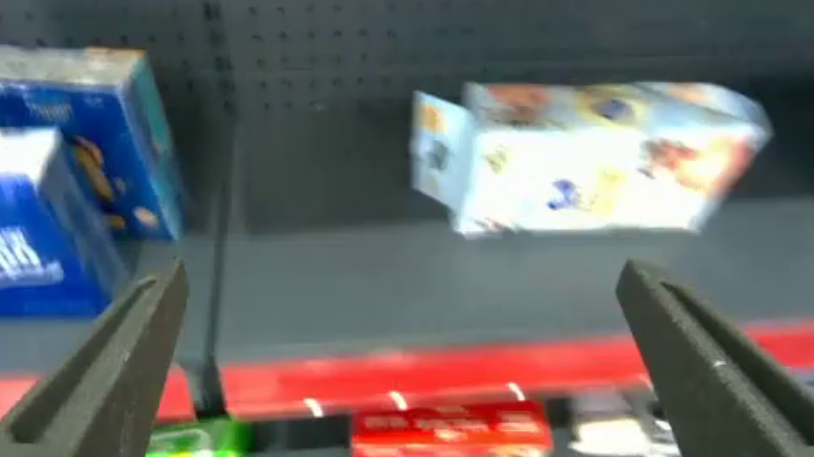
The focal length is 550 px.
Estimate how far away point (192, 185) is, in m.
0.51
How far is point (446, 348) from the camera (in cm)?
40.5
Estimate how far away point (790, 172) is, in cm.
52.1
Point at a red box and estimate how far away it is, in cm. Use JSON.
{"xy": [461, 439], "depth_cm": 66.2}
